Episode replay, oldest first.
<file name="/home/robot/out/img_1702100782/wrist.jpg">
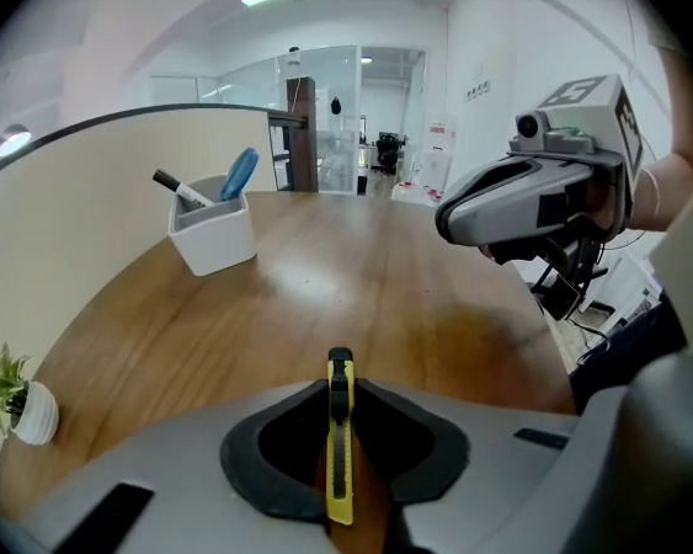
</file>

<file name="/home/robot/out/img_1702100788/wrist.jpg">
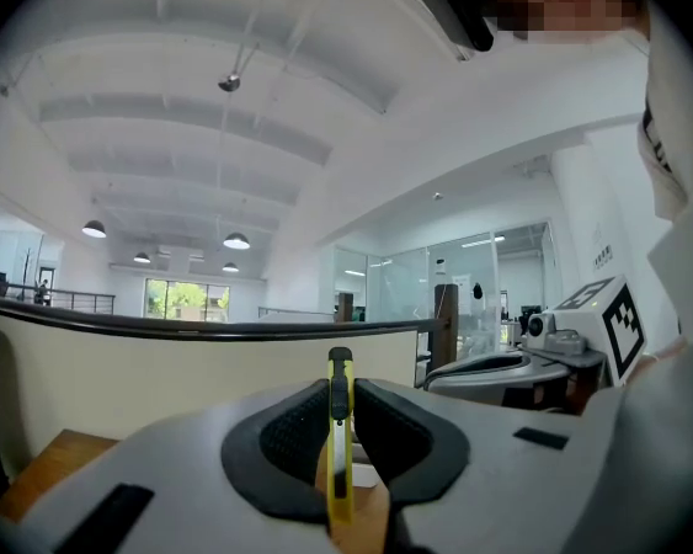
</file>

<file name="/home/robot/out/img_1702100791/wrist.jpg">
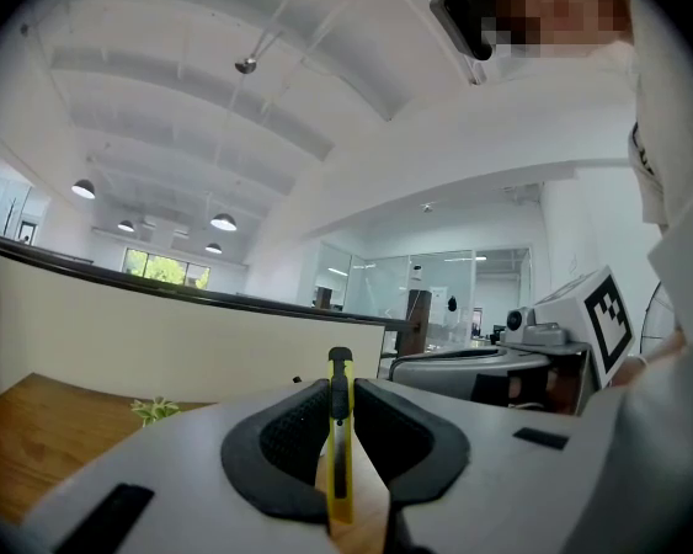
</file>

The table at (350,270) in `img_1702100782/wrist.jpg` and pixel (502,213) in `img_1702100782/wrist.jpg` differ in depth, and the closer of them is pixel (502,213) in `img_1702100782/wrist.jpg`.
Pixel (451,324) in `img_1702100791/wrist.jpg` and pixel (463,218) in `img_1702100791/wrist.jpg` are 1907 mm apart.
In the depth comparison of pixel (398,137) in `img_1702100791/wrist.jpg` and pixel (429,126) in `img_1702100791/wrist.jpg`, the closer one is pixel (429,126) in `img_1702100791/wrist.jpg`.
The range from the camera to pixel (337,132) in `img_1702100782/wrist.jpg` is 2540 mm.
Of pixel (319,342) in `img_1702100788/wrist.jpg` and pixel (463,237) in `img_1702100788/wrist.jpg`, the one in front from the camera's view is pixel (319,342) in `img_1702100788/wrist.jpg`.
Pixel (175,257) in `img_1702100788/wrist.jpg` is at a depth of 4324 mm.
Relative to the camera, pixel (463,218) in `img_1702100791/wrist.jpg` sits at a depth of 3017 mm.
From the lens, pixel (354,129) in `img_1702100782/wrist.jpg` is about 2468 mm away.
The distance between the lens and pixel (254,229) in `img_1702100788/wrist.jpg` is 5119 mm.
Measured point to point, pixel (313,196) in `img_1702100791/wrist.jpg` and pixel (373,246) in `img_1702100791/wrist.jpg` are 1945 mm apart.
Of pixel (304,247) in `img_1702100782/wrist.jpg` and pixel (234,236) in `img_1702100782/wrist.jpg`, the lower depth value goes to pixel (234,236) in `img_1702100782/wrist.jpg`.
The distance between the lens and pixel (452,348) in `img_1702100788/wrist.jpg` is 1256 mm.
